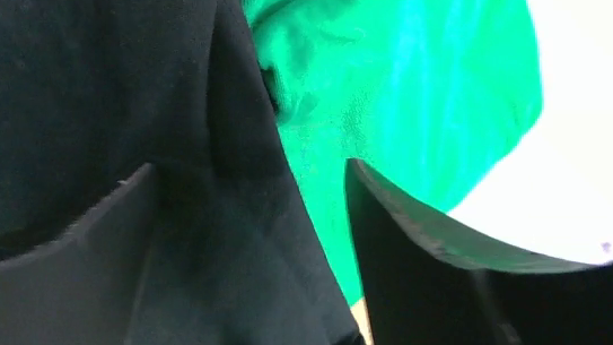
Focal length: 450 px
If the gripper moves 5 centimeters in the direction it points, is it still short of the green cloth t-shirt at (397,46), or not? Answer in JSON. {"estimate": true}
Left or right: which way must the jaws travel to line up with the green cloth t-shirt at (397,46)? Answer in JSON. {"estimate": "right"}
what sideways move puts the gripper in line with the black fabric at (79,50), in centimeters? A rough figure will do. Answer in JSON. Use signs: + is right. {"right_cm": -5}
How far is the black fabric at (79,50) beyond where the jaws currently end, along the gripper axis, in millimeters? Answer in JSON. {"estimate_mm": 25}
